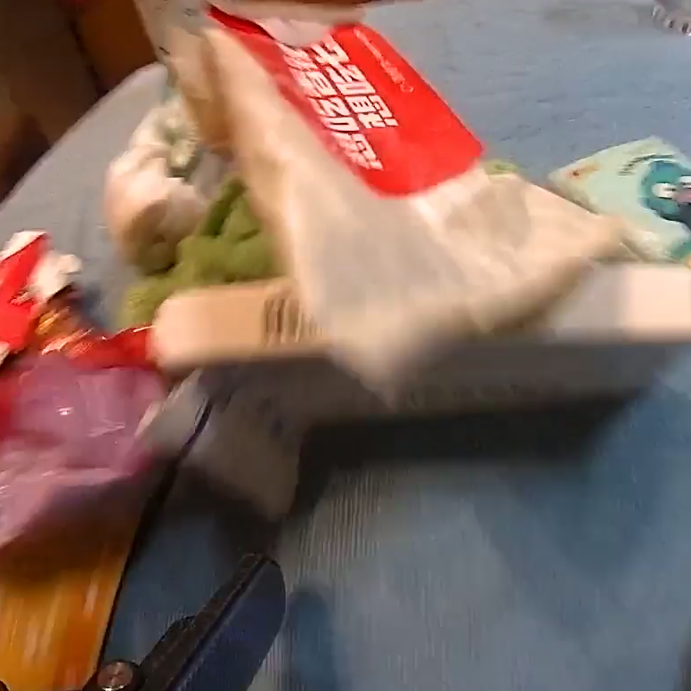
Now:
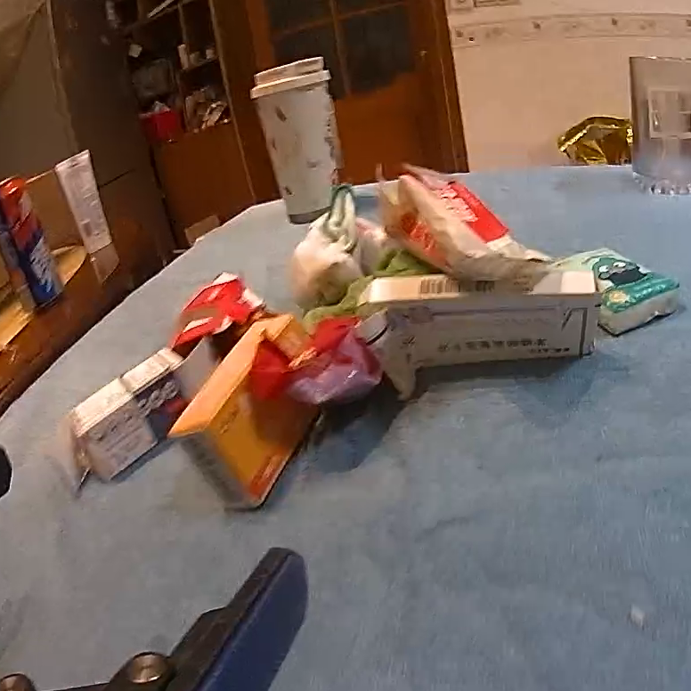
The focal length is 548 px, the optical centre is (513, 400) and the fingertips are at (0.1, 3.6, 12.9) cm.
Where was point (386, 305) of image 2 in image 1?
[196, 367]
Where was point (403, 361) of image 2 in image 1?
[263, 441]
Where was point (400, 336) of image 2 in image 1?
[244, 406]
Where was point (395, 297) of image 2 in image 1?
[214, 346]
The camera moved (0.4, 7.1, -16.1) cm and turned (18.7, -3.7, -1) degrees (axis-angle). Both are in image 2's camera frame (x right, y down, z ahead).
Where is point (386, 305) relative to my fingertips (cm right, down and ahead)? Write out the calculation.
Match in image 1: (196, 367)
Lens distortion: large, but it has little effect on this depth
With the camera's turn undone = (196, 367) rotated by (-18.7, 3.7, 1) degrees = (232, 542)
Disparity in y = 542 − 305 = 237 px
Pixels from centre = 542 − 400 = 142 px
Depth = (focal length × move down − pixels from centre × move ahead) ÷ disparity = (548 × 7.1 − 142 × (-16.1)) ÷ 237 = (3890.8 − (-2286.2)) ÷ 237 = 6177 ÷ 237 = 26.1 cm
Right of the camera ≈ -6.3 cm
Down from the camera ≈ -4.7 cm
From the fingertips = (right, down, depth) − fingertips = (-6.3, -4.7, 26.1) − (0.1, 3.6, 12.9) = (-6.4, -8.3, 13.2) cm
Between the fingers? no
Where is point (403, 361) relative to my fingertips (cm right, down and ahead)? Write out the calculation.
Match in image 1: (263, 441)
Lens distortion: large, but it has little effect on this depth
With the camera's turn undone = (263, 441) rotated by (-18.7, 3.7, 1) degrees = (285, 624)
Disparity in y = 624 − 361 = 263 px
Pixels from centre = 624 − 400 = 224 px
Depth = (focal length × move down − pixels from centre × move ahead) ÷ disparity = (548 × 7.1 − 224 × (-16.1)) ÷ 263 = (3890.8 − (-3606.4)) ÷ 263 = 7497.2 ÷ 263 = 28.5 cm
Right of the camera = (x − centre x) × depth ÷ focal length = (403 − 513) × 28.5 ÷ 548 = -5.7 cm
Down from the camera = (y − centre y) × depth ÷ focal length = (361 − 400) × 28.5 ÷ 548 = -2.0 cm
From the fingertips = (right, down, depth) − fingertips = (-5.7, -2.0, 28.5) − (0.1, 3.6, 12.9) = (-5.8, -5.6, 15.6) cm
Between the fingers? no
